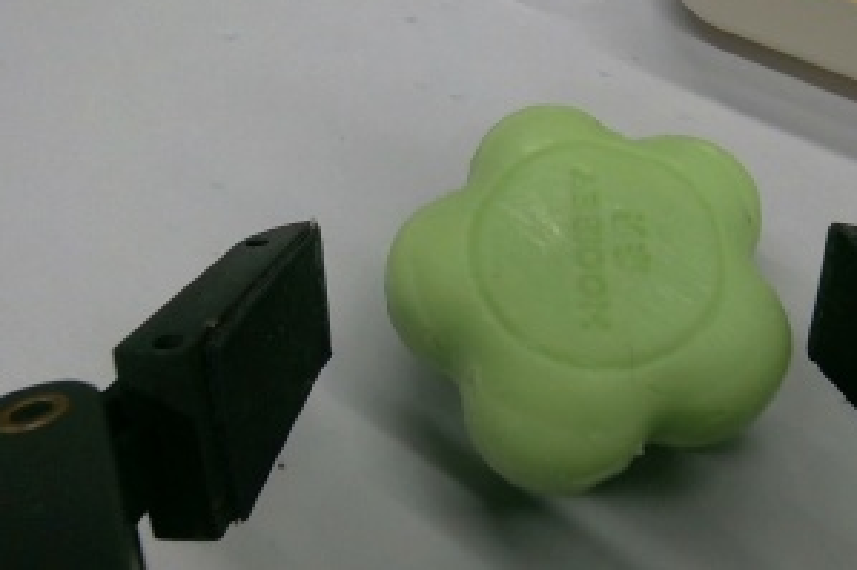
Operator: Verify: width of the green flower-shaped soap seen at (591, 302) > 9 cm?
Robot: No.
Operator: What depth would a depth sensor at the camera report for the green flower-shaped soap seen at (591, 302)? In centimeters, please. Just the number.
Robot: 8.9
